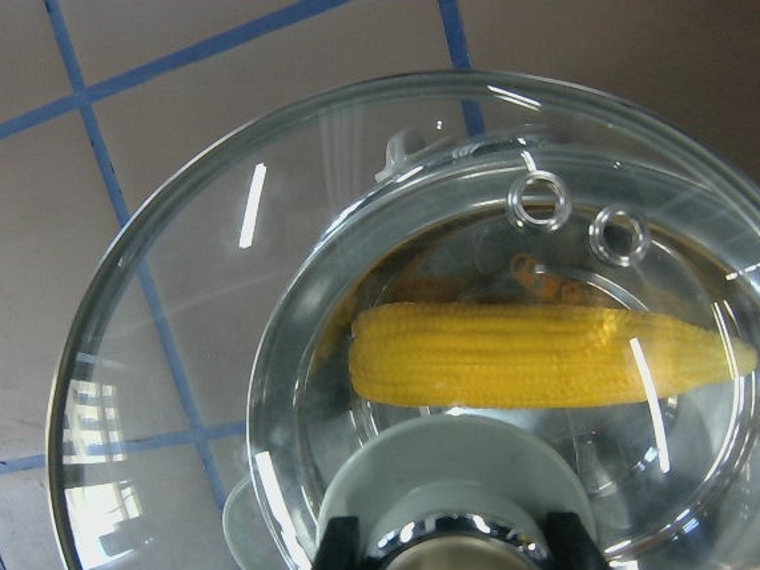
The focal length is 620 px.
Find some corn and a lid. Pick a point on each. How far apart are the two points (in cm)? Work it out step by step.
Corn: pixel (486, 356), depth: about 25.2 cm
Lid: pixel (513, 249), depth: about 24.5 cm
Gap in the image plane: about 4.4 cm
Depth gap = 25.2 - 24.5 = 0.7 cm
Distance = sqrt(gap in the image plane^2 + depth gap^2) = sqrt(4.4^2 + 0.7^2) = 4.5 cm
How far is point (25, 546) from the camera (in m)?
0.512
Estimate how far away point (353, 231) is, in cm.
23.5
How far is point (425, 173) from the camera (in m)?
0.219
